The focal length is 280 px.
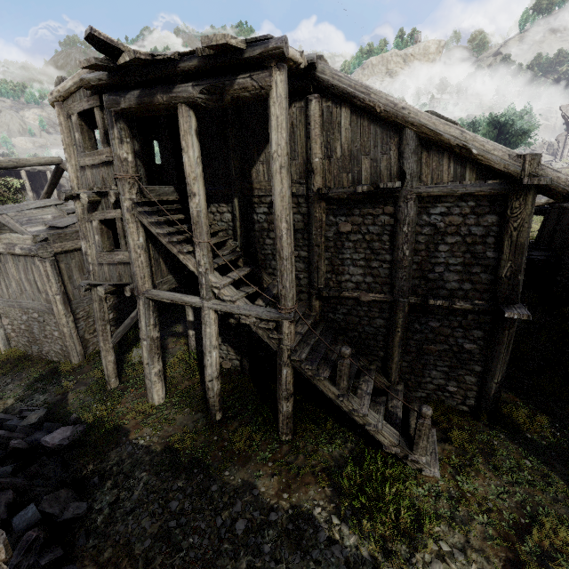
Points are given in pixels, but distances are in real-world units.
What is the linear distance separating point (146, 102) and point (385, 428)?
9.63 metres

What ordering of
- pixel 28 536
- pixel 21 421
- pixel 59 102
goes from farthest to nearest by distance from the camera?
pixel 21 421
pixel 59 102
pixel 28 536

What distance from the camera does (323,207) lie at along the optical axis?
317 inches

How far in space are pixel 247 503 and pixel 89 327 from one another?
10.8 meters

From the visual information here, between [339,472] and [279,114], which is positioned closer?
[279,114]

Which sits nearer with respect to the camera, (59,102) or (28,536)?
(28,536)

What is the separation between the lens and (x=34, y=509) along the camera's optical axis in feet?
20.7

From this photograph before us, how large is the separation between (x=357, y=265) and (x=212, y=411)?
6270 mm

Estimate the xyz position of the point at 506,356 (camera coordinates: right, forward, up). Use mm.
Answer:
(5756, 7383, -1880)

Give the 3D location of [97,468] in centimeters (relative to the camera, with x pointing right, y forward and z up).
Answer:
(-515, 783, -505)

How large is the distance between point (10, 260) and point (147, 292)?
8219 millimetres

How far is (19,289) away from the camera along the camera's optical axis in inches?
480

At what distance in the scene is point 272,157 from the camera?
6.00m

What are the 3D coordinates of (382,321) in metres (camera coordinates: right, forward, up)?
(2.88, 8.35, -1.08)

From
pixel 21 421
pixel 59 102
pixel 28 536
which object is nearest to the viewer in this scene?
pixel 28 536

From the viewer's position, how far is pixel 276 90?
5.59m

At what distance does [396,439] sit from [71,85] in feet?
40.1

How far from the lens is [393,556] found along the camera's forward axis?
215 inches

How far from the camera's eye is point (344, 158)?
7.53 metres

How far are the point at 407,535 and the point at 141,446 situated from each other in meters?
7.13

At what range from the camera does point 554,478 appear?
20.9ft

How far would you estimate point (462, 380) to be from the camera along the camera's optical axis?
810cm

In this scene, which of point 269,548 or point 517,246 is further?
point 517,246
